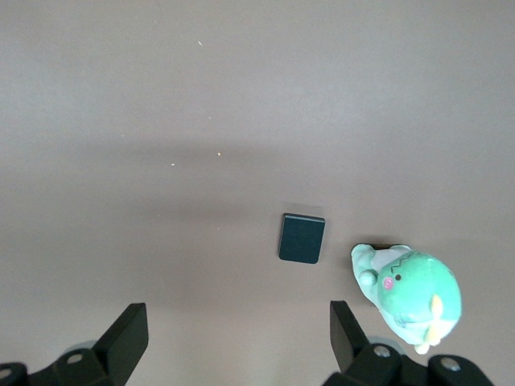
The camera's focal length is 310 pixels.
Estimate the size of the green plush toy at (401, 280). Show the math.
Real size ≈ 18.2 cm
Edges: (365, 244), (451, 329)
Size in the image = √((451 − 365)² + (329 − 244)²) = 121 px
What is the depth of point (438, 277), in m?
0.386
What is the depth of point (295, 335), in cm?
60.3
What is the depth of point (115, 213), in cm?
56.5
